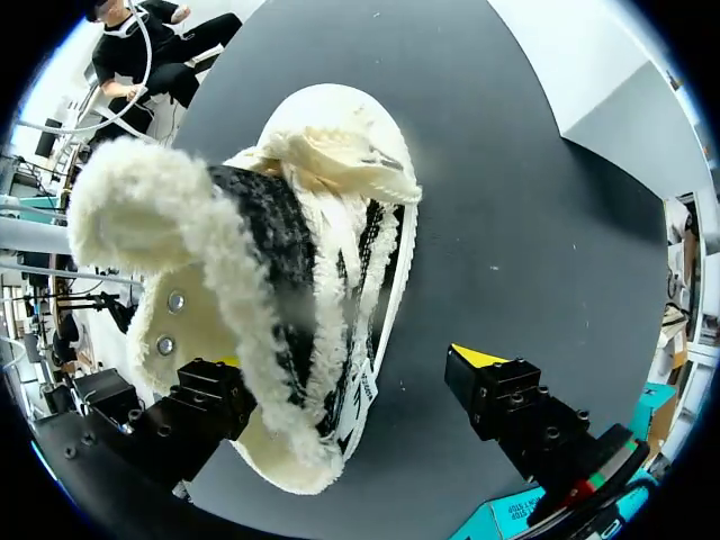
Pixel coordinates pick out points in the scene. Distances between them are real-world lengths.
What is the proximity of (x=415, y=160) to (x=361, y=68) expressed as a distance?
107 mm

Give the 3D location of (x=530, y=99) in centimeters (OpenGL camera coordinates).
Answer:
(16.0, 15.9, -13.8)

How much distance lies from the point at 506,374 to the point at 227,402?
100 mm

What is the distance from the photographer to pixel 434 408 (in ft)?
0.466

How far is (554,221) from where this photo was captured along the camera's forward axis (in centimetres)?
13.7

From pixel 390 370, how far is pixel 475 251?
0.314 feet

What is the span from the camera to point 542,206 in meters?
0.138

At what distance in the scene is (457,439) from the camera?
13.8 centimetres

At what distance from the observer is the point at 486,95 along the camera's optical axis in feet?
0.467

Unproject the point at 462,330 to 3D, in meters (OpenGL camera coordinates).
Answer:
(0.066, -0.041, -0.142)

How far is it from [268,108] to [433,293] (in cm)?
19.8

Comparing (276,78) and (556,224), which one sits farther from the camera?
(276,78)

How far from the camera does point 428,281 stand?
0.475 feet

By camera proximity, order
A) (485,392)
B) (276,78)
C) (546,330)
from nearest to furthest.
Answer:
(485,392)
(546,330)
(276,78)

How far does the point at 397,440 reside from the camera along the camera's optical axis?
0.143 metres

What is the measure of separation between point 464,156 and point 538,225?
0.247ft

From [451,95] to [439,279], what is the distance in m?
0.150

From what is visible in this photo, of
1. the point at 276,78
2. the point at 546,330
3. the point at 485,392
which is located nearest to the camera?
the point at 485,392

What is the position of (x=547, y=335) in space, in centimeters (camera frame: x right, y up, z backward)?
(14.2, -5.2, -13.5)

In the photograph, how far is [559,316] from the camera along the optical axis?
135mm

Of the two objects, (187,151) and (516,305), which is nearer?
(516,305)

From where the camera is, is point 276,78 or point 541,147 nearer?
point 541,147

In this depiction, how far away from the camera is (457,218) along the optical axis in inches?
5.67
